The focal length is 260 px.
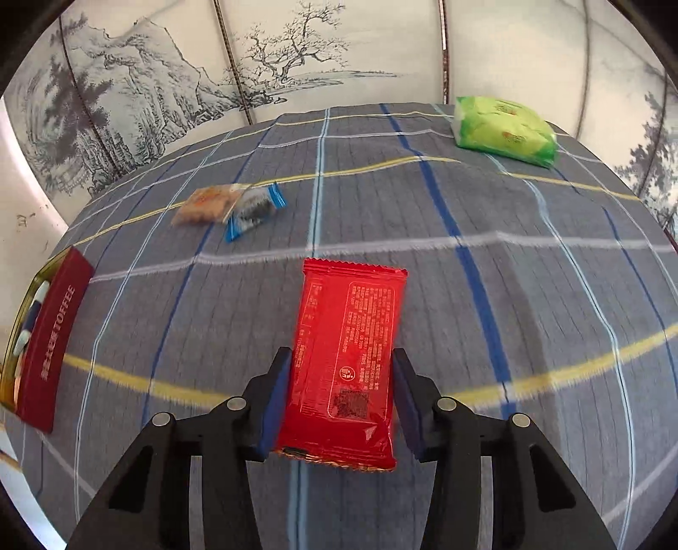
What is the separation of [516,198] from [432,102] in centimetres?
47.3

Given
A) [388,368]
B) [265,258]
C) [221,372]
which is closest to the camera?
[388,368]

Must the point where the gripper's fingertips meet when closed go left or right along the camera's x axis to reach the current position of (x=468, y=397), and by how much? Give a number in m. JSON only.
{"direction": "right", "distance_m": 0.063}

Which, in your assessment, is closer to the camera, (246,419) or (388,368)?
(246,419)

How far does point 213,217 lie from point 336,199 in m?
0.117

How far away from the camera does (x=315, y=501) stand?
0.090 meters

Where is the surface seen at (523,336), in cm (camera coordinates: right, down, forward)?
(10.5, 2.9, 12.1)

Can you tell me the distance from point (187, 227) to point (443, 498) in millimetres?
289

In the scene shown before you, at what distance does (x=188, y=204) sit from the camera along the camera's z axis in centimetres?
23.2

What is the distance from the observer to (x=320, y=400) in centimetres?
10.5

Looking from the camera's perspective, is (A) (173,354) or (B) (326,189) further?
(B) (326,189)

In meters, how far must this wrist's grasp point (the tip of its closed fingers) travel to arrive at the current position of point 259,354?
0.049

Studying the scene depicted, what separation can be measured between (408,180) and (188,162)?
392mm

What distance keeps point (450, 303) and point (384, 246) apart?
6.1 cm

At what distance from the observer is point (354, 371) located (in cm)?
11.1

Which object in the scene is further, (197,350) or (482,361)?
(197,350)

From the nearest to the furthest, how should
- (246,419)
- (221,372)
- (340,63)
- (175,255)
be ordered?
(246,419) → (221,372) → (175,255) → (340,63)

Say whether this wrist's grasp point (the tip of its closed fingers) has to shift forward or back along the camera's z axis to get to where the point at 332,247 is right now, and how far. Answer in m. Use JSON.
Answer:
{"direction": "forward", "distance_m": 0.055}

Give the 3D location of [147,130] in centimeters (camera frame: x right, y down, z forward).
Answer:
(-55.0, -44.7, 48.9)

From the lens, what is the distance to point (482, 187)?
0.202m

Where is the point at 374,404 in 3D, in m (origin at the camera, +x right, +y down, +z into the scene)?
(0.015, 0.050, 0.103)

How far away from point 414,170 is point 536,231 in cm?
12.7

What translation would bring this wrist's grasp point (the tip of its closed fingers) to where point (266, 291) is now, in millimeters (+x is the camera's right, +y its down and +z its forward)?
(-50, -33, 39)

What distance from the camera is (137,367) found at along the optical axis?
143mm

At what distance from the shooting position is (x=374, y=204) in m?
0.207

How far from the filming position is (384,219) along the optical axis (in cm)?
19.5

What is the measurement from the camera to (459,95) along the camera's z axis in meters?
0.456
